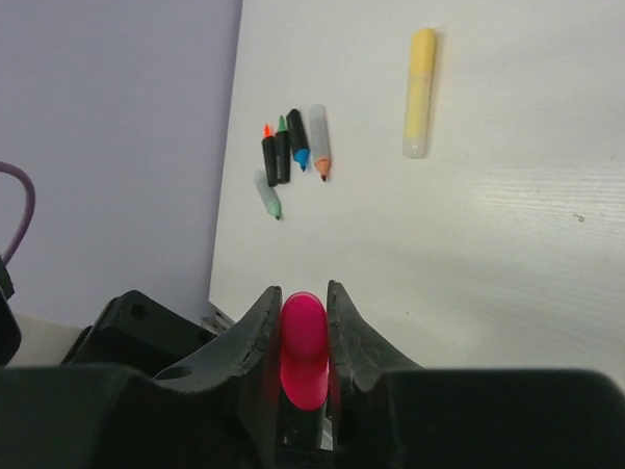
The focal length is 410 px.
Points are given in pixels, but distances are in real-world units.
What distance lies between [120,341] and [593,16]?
1.149 feet

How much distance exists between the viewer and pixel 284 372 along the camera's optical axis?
122 mm

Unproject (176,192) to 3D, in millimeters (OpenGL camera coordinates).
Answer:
(-253, 77, -768)

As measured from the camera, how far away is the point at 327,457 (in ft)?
0.509

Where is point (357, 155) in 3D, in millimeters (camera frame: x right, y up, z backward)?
(51, 90, -469)

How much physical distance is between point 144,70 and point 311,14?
319 millimetres

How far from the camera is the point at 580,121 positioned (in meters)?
0.276

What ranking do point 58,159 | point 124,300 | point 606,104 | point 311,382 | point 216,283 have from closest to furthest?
point 311,382 → point 124,300 → point 606,104 → point 58,159 → point 216,283

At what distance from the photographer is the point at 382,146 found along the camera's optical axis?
0.436m

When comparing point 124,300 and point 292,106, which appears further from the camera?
point 292,106

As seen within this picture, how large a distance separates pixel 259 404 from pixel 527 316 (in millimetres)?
279

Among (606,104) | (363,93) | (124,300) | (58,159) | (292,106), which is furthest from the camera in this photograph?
(58,159)

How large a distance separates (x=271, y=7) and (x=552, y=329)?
62.8 cm

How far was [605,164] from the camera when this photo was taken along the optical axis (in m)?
0.261

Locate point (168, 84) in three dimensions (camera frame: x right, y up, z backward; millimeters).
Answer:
(-254, 265, -733)

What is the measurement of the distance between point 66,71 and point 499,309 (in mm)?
698

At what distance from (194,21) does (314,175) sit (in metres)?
0.426

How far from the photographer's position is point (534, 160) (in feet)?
0.987

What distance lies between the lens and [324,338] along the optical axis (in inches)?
4.72

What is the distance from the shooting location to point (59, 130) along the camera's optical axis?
2.136 feet

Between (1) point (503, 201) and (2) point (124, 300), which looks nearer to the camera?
(2) point (124, 300)

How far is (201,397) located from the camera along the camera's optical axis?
4.4cm

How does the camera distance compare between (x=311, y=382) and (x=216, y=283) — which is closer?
(x=311, y=382)
